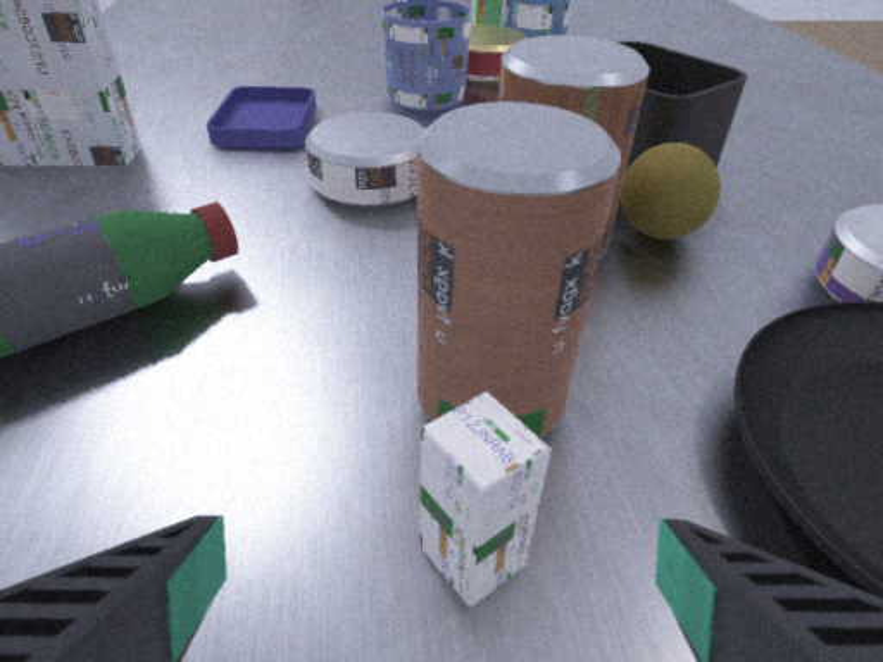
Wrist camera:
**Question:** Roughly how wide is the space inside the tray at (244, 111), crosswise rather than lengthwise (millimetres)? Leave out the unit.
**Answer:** 67

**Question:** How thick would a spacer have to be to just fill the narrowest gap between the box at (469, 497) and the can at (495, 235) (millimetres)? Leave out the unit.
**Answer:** 27

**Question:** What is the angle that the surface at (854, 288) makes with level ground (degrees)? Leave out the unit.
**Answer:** 90

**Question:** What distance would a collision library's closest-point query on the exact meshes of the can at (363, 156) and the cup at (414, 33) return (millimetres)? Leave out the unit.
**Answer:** 97

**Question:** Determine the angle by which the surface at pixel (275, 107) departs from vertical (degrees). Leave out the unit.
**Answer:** 88

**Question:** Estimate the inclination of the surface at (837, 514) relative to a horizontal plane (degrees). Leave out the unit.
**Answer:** 0

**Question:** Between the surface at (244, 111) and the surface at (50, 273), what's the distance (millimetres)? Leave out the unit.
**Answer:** 299

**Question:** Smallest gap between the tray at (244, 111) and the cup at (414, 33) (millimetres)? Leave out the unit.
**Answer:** 65

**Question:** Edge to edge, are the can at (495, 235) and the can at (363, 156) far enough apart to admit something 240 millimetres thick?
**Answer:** no

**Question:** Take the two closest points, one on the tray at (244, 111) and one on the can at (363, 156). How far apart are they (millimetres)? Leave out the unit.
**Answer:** 42

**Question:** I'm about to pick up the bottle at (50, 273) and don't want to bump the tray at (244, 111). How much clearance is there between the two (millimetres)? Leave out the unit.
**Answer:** 150

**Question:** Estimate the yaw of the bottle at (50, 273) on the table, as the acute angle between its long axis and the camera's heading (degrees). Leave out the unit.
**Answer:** 50

